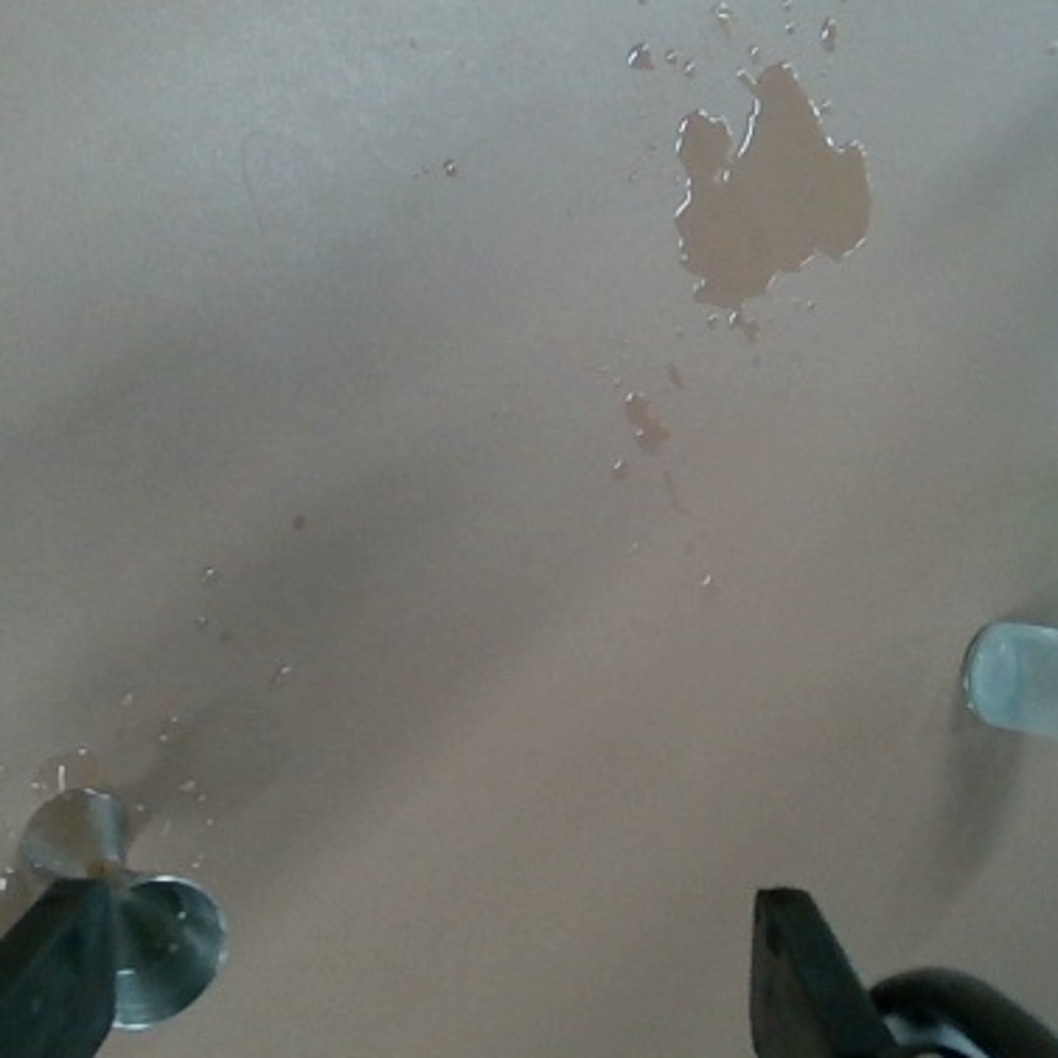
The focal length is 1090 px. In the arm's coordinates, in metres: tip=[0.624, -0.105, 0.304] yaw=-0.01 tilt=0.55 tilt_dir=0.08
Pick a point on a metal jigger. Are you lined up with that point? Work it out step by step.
Metal jigger: at (79, 834)
Where the gripper would land: (68, 672)
Offset right in the image ~ 0.002 m
Offset up in the image ~ -0.065 m
Image right, in the arm's axes = (cos(yaw), sin(yaw)) = (cos(-0.01), sin(-0.01)) = (1.000, -0.010)
Image up, in the arm's axes = (-sin(yaw), cos(yaw)) = (0.010, 1.000)
Move = offset right * image right + offset up * image up = 0.002 * (1.000, -0.010) + (-0.065) * (0.010, 1.000) = (0.001, -0.065) m
Target = tip + move = (0.624, -0.105) + (0.001, -0.065) = (0.625, -0.170) m
Length of the move = sqrt(0.001**2 + (-0.065)**2) = 0.065 m
Lined up (within 0.02 m)? 0.065 >= 0.02, so no
